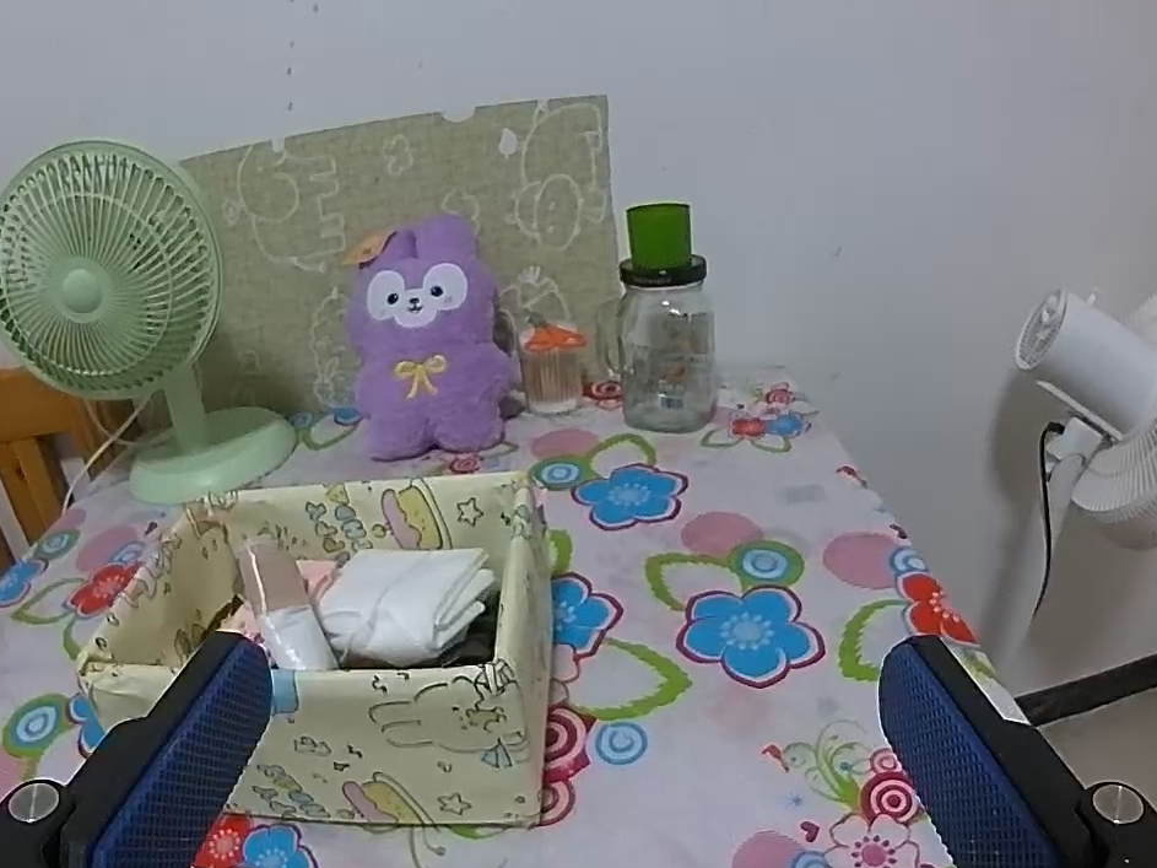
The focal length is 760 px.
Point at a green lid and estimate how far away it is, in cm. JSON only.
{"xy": [657, 231], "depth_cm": 57.8}
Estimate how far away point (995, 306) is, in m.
0.746
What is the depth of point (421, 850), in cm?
28.8
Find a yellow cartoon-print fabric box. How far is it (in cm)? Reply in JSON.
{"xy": [445, 747], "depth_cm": 27.0}
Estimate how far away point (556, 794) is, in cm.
31.2
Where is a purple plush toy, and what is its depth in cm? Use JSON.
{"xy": [432, 376], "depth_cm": 62.1}
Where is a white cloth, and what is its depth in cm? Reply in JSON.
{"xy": [392, 608], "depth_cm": 31.4}
